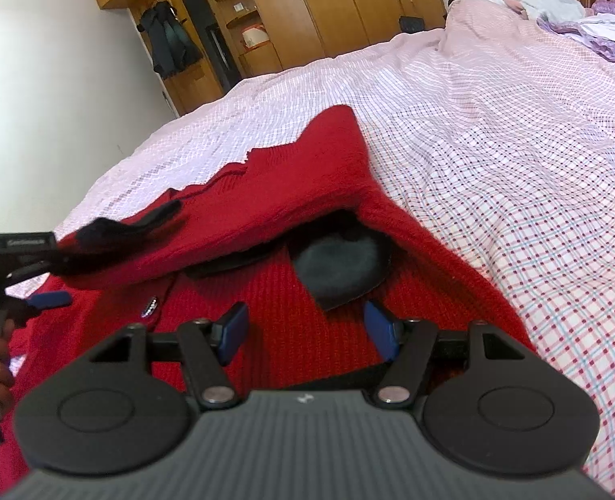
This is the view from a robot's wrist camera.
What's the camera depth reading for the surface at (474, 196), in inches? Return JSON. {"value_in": 6.8}
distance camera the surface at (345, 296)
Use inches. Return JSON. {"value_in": 6.0}
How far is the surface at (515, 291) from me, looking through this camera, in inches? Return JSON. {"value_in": 4.3}
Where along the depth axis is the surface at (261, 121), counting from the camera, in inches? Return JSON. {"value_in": 22.1}
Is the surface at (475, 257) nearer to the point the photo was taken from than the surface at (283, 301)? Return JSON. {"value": true}
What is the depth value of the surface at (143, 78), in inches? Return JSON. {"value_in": 99.0}
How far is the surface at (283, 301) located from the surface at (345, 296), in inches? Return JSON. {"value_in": 1.5}
